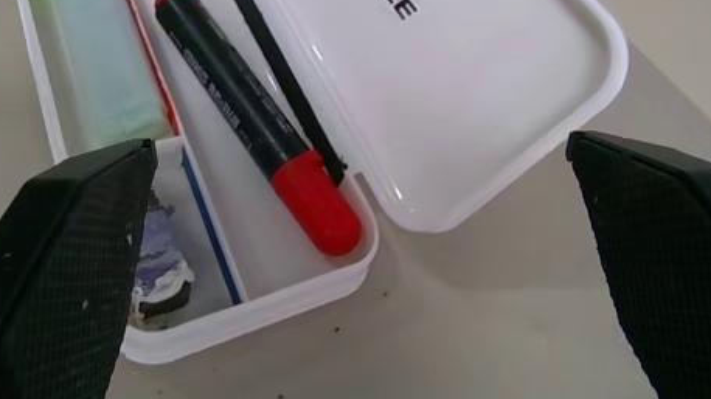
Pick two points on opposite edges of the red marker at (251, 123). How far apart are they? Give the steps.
True size ~ 1.6 cm
Opposite edges: (237, 134), (277, 106)
Size in the image = sqrt((277 - 237)**2 + (134 - 106)**2) = 49 px
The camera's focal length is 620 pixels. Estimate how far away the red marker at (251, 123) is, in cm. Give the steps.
Distance from the camera = focal length * true size / size in the image = 620 * 1.6 / 49 = 20.2 cm
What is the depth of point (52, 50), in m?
0.218
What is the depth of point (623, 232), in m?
0.086
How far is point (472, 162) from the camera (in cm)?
17.0
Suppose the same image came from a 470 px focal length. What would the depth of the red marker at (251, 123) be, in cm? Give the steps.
Distance from the camera = focal length * true size / size in the image = 470 * 1.6 / 49 = 15.3 cm
